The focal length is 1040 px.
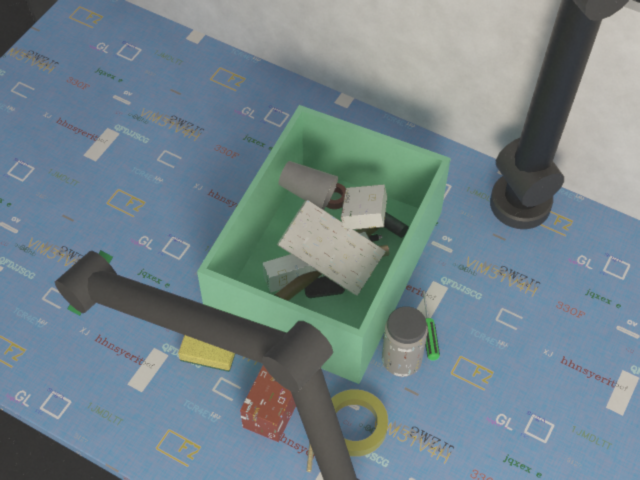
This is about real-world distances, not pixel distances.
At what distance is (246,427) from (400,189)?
0.549m

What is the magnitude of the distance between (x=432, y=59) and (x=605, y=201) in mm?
434

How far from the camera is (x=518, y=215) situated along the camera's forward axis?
6.448 ft

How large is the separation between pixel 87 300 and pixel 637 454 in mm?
952

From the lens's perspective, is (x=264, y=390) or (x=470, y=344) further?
(x=470, y=344)

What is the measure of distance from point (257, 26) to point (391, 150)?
1.493ft

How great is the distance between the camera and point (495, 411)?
1.782 m

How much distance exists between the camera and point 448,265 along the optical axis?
76.57 inches

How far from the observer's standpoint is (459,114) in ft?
6.694

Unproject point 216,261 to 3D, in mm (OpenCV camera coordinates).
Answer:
(-176, 37, 1777)

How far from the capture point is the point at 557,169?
6.198 feet

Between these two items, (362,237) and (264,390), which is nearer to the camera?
(264,390)

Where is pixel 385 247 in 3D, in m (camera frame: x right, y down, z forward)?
(0.122, 0.014, 1.938)

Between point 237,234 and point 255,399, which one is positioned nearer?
point 255,399

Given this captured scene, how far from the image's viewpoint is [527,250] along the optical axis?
6.443 feet

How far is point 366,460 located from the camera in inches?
68.24

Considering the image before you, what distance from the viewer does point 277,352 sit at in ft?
4.003

